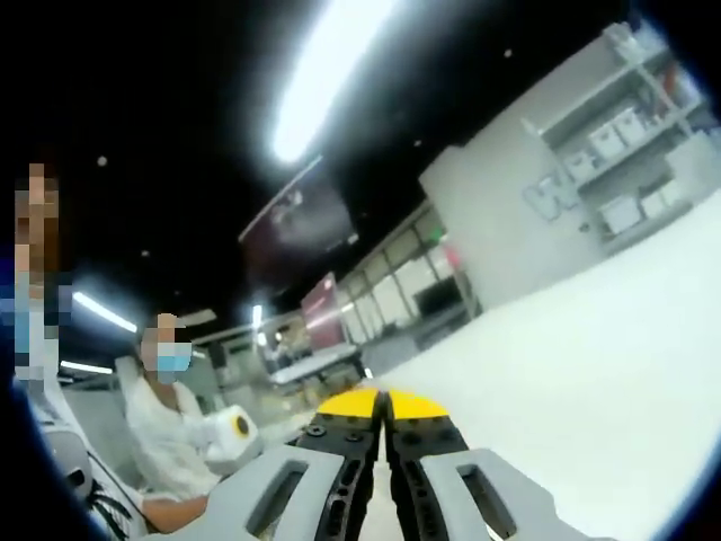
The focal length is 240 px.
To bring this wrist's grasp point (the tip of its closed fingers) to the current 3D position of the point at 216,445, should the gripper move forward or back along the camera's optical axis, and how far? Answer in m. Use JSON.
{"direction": "forward", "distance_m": 0.023}

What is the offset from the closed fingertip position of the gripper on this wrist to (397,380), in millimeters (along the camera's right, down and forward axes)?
(47, 229, 514)

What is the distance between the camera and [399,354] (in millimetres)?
2391

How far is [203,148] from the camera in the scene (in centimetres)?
141.7

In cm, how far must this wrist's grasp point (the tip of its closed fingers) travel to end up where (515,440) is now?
17.2

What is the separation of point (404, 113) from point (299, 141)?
3.885 ft

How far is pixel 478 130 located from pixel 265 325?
5441mm

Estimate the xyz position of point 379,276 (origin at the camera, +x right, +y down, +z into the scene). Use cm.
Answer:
(5.4, -9.1, 513.6)

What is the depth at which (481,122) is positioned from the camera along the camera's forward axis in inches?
89.30

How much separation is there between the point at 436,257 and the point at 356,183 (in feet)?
6.150

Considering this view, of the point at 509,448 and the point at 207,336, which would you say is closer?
the point at 509,448

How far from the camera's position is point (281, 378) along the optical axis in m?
0.613

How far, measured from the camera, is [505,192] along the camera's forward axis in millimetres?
2362

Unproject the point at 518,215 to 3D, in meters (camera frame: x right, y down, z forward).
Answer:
(1.612, -0.739, 2.301)

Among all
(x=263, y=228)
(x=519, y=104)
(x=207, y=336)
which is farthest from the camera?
(x=207, y=336)

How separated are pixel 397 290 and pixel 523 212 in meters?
2.998

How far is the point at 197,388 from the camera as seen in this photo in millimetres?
2864

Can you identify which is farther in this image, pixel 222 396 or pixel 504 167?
pixel 222 396

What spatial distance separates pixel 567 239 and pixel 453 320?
1.622m

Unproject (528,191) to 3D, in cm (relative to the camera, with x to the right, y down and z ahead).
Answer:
(169.9, -100.4, 214.2)

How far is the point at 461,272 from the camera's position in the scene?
9.267 feet

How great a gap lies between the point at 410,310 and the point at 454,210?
2337mm

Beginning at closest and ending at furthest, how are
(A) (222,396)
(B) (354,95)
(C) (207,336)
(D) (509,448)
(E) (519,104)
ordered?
(D) (509,448) → (B) (354,95) → (E) (519,104) → (A) (222,396) → (C) (207,336)

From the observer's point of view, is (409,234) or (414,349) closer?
(414,349)

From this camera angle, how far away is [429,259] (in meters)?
4.109

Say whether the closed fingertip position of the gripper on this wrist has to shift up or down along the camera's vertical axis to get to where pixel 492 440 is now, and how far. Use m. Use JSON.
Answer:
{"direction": "down", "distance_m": 0.116}

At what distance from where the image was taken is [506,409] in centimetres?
24.0
